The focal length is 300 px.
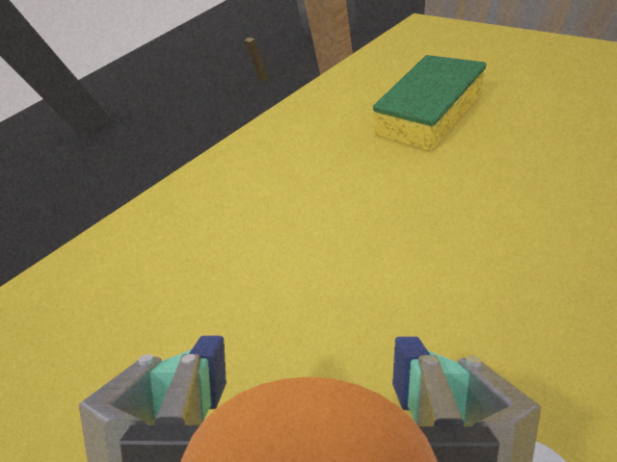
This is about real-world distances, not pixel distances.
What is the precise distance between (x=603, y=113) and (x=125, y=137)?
2.67 m

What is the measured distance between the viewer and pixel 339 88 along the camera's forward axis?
1.170 feet

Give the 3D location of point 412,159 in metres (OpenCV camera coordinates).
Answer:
(0.089, -0.062, 0.261)

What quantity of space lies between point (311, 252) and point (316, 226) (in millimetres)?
24

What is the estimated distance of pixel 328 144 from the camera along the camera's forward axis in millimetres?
300

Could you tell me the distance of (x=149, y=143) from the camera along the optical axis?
6.996ft

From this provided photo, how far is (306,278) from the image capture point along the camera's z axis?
8.56 inches

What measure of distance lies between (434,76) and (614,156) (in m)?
0.14

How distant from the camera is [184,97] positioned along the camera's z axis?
243.9 centimetres

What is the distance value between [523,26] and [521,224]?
1.04 metres

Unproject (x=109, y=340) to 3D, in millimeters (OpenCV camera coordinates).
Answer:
(-149, 82, 228)

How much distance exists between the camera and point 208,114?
2.18 meters

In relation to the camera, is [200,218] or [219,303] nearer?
[219,303]

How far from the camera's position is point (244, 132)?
0.35 m

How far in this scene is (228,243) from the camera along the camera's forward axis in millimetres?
255

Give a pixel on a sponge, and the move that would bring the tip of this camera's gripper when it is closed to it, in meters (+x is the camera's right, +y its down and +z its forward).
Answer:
(428, 100), offset (0.099, -0.163, 0.124)

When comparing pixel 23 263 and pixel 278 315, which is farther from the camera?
pixel 23 263

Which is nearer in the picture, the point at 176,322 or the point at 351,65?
the point at 176,322
